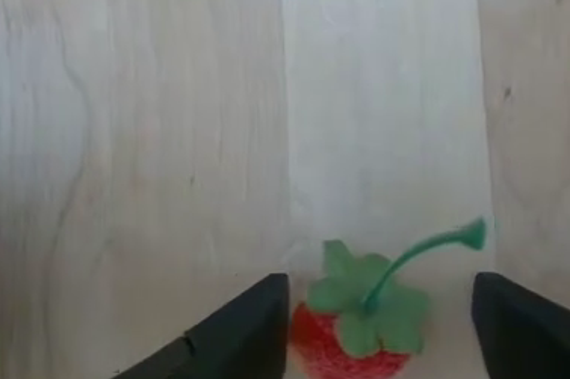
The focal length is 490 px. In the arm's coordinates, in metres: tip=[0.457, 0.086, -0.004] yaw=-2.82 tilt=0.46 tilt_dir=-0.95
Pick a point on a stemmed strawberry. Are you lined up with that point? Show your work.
Stemmed strawberry: at (362, 314)
Where the gripper would land: (386, 299)
Offset right in the picture ≈ -0.005 m
Offset up in the picture ≈ -0.003 m
Picture right, in the arm's axes = (cos(yaw), sin(yaw)) = (cos(-2.82), sin(-2.82)) = (-0.949, -0.316)
Picture up, in the arm's axes = (-sin(yaw), cos(yaw)) = (0.316, -0.949)
Move = offset right · picture right + offset up · picture up = -0.005 · (-0.949, -0.316) + (-0.003) · (0.316, -0.949) = (0.004, 0.004) m
Target = tip + move = (0.457, 0.086) + (0.004, 0.004) = (0.461, 0.090) m
Length of the move = √(0.004² + 0.004²) = 0.006 m
Lined up (within 0.02 m)? 0.006 < 0.02, so yes
